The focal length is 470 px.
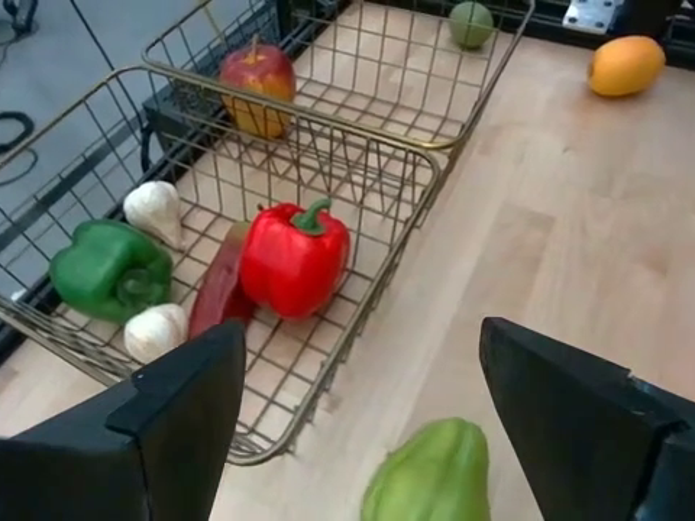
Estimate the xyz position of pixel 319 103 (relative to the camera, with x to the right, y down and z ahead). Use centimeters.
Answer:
(-3.3, -17.9, 53.4)

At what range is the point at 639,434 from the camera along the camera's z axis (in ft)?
0.21

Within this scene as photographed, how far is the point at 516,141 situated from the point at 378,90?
16.5 cm

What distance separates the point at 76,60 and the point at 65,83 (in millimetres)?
184

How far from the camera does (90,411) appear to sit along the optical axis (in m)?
0.06

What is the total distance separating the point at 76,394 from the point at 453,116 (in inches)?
17.55

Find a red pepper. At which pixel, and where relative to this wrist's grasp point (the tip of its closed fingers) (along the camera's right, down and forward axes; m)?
(293, 261), offset (-0.042, -0.019, 0.214)

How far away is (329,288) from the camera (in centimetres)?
34.4

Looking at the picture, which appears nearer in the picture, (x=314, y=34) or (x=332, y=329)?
(x=332, y=329)

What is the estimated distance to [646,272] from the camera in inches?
15.58

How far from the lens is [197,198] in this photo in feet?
1.46

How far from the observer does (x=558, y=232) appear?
42.2cm

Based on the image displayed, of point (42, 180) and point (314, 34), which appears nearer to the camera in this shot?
point (314, 34)

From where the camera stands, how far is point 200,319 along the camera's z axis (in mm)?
344

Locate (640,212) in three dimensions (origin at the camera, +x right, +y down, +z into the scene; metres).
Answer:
(0.262, -0.043, 0.433)

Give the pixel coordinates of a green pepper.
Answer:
(110, 268)

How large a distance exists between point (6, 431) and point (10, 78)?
2.35 meters

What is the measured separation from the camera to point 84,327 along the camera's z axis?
1.220 ft

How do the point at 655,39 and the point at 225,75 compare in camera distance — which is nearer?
the point at 225,75

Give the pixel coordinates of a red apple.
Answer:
[257,80]
